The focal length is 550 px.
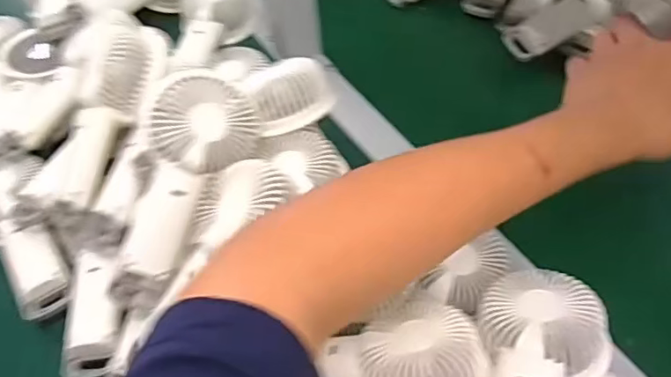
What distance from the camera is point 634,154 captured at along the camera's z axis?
357 mm

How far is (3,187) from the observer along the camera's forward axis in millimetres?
515

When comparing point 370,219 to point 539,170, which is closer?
point 370,219

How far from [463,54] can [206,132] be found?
0.43m

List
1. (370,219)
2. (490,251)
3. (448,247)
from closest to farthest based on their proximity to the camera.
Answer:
(370,219)
(448,247)
(490,251)

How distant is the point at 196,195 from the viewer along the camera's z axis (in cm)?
41.8

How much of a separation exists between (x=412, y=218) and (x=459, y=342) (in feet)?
0.41

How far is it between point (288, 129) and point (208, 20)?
23.8cm

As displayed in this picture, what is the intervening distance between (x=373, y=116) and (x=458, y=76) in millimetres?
219

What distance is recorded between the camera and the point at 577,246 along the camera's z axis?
2.880ft

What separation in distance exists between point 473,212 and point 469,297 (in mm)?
151

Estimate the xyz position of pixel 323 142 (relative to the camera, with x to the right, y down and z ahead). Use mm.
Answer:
(-10, -39, 465)

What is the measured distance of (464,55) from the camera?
28.52 inches

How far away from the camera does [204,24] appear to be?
0.62m

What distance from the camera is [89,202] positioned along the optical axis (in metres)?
0.47

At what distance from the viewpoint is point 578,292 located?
0.38m

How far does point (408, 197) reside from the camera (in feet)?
0.91

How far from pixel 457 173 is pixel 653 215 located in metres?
0.61

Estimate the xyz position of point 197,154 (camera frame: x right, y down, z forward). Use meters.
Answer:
(-0.103, -0.025, 0.413)

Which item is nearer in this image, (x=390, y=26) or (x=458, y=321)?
(x=458, y=321)

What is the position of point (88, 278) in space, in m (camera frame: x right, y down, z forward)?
(-0.209, 0.076, 0.470)

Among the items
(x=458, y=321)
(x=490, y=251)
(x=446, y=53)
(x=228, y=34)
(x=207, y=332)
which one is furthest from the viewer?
(x=446, y=53)

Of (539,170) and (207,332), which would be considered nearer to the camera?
(207,332)
